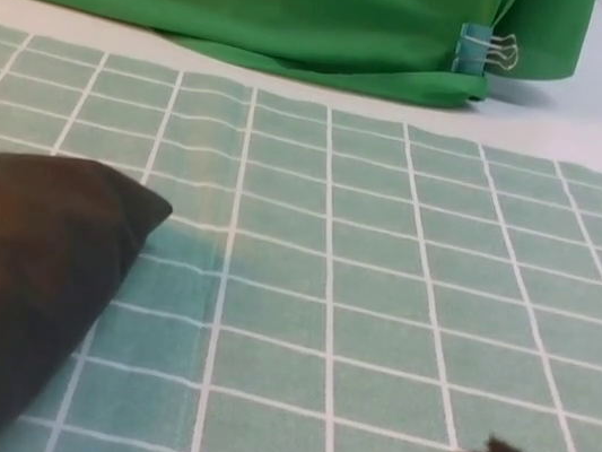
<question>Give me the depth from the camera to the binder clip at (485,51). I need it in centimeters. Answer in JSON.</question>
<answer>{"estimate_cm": 69.4}</answer>
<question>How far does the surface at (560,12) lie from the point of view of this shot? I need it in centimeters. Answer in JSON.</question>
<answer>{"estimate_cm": 70.3}</answer>
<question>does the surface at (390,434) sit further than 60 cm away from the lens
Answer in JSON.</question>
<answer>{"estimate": false}</answer>
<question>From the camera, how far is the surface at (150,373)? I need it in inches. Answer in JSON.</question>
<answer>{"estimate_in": 14.9}</answer>
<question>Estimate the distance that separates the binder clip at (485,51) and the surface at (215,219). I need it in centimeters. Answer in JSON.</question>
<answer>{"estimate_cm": 28.3}</answer>
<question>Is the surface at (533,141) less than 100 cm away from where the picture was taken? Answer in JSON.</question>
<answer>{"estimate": true}</answer>
